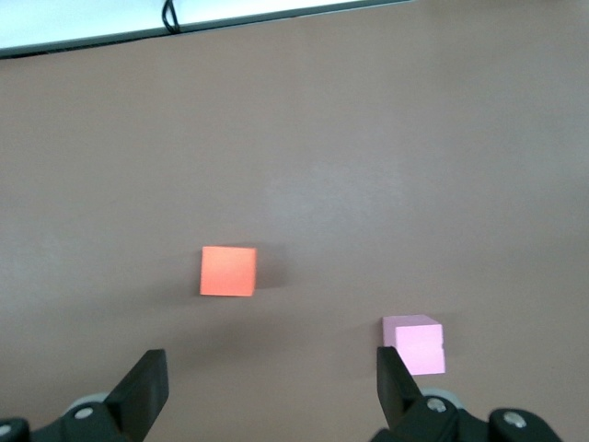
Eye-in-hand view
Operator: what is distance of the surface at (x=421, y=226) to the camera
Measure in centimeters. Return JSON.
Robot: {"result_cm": 51.4}
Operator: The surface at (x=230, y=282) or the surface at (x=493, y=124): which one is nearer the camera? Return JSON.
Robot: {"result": "surface at (x=230, y=282)"}
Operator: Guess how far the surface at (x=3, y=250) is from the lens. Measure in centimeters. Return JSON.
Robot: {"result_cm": 48.0}
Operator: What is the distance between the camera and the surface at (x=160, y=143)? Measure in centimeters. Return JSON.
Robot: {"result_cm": 49.9}
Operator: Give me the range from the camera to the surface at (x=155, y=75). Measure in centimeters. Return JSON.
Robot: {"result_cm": 50.3}
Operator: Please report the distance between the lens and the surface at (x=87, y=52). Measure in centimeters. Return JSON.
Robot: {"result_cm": 49.9}
